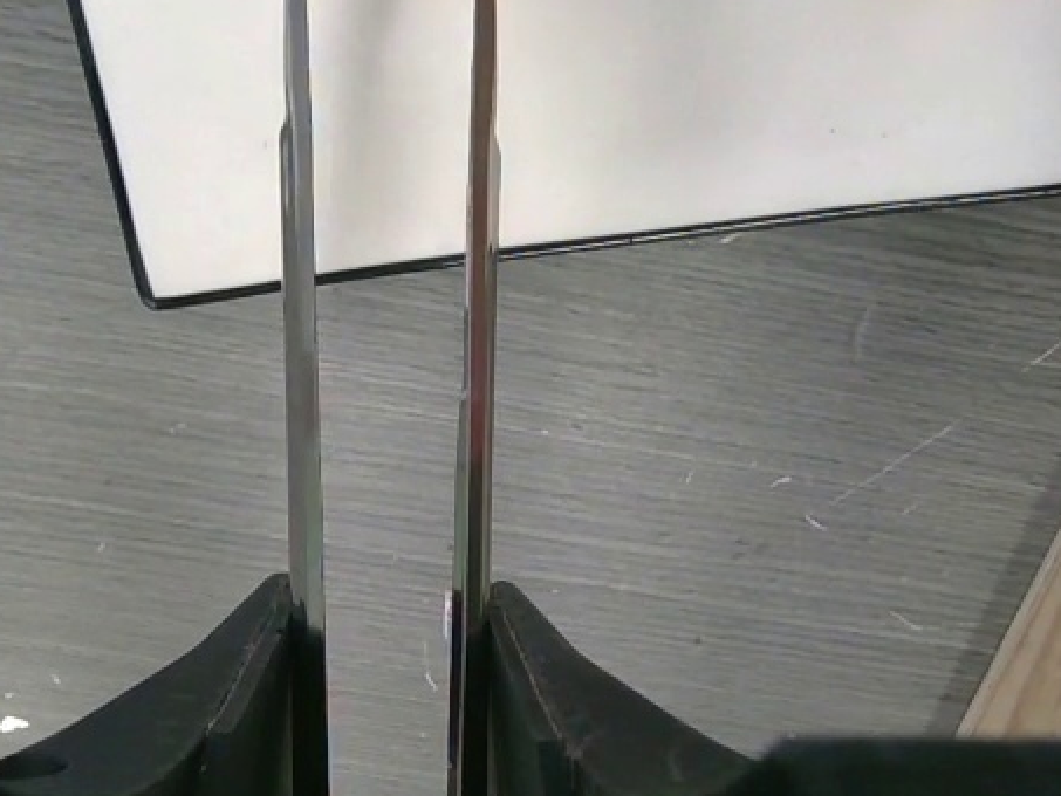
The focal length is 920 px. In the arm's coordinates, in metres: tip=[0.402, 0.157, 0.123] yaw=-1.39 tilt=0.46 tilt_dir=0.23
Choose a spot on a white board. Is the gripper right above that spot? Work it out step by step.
White board: at (710, 66)
Spot straight below the gripper: (407, 388)
Gap right in the image ≈ 0.065 m
Gap up in the image ≈ 0.080 m
Image right, in the arm's axes = (cos(yaw), sin(yaw)) = (cos(-1.39), sin(-1.39)) = (0.180, -0.984)
Image up, in the arm's axes = (-sin(yaw), cos(yaw)) = (0.984, 0.180)
Move = gap right · image right + gap up · image up = 0.065 · (0.180, -0.984) + 0.080 · (0.984, 0.180) = (0.090, -0.050) m
Goal = tip + move = (0.402, 0.157) + (0.090, -0.050) = (0.492, 0.107) m
Distance to move = √(0.090² + (-0.050)²) = 0.103 m
Lined up (within 0.02 m)? 0.103 ≥ 0.02, so no
